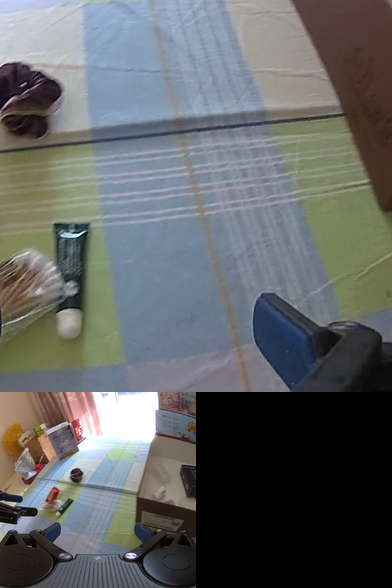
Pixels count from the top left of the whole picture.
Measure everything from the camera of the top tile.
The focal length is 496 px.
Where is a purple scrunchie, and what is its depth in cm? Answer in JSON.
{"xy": [25, 98], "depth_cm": 34.5}
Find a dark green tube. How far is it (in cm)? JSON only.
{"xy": [71, 276], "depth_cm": 30.1}
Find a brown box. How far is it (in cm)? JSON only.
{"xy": [356, 78], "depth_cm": 36.5}
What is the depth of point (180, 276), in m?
0.31
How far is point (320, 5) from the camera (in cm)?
41.3
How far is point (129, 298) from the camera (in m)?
0.30
